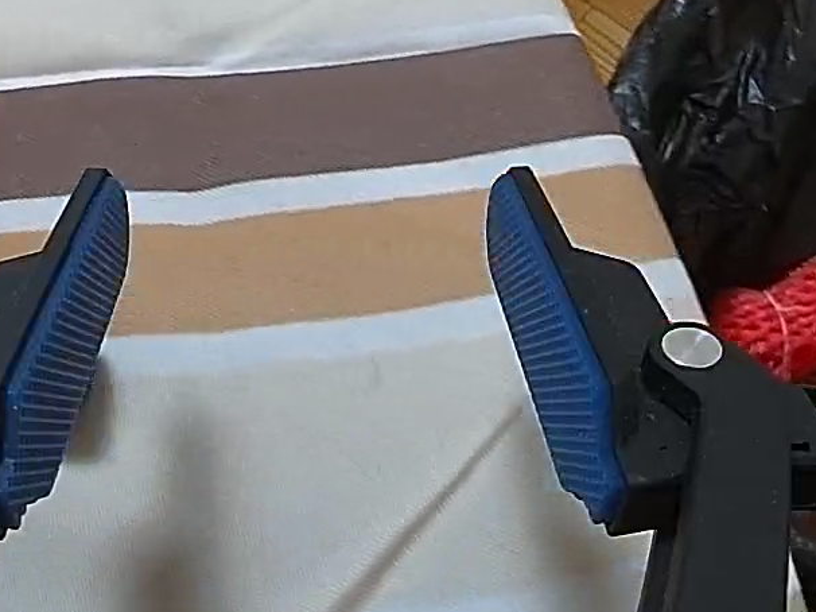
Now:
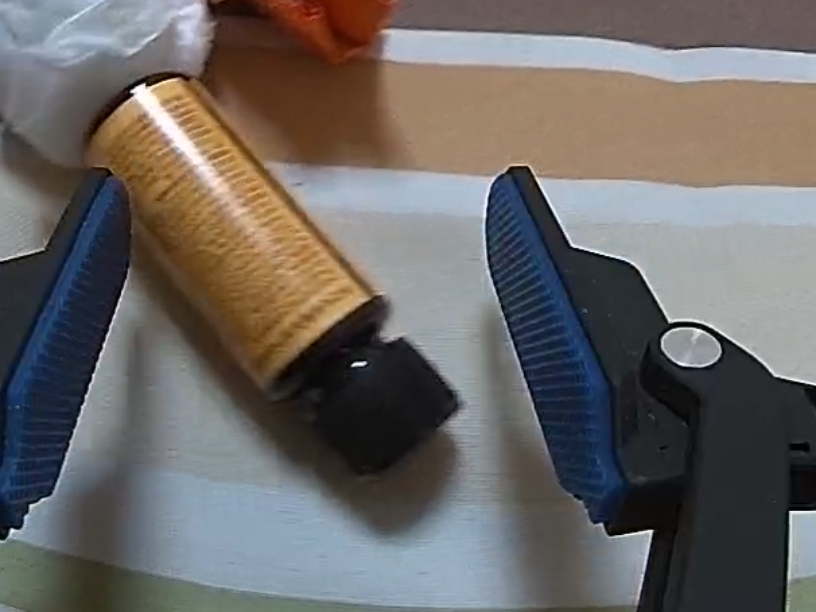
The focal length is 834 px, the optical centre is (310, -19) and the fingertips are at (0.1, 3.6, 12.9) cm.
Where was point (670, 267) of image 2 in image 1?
[183, 418]
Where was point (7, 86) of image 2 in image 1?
out of view
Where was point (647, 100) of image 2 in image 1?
[164, 249]
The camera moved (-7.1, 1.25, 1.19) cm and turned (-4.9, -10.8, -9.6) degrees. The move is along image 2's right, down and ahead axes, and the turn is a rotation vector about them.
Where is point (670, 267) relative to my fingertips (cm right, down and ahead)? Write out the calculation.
In image 1: (183, 418)
Lens distortion: too large to triangulate
Estimated depth ~ 12.9 cm
Right of the camera ~ 6.3 cm
Down from the camera ~ 5.0 cm
From the fingertips = (right, down, depth) - fingertips = (6.3, 5.0, 12.9) - (0.1, 3.6, 12.9) = (6.2, 1.4, 0.0) cm
Between the fingers? no
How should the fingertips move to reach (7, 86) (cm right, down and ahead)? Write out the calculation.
In image 1: out of view, so can't triangulate
Estimated depth ~ 13.5 cm
Right of the camera ~ -5.2 cm
Down from the camera ~ 1.8 cm
From the fingertips = (right, down, depth) - fingertips = (-5.2, 1.8, 13.5) - (0.1, 3.6, 12.9) = (-5.3, -1.8, 0.6) cm
Between the fingers? no
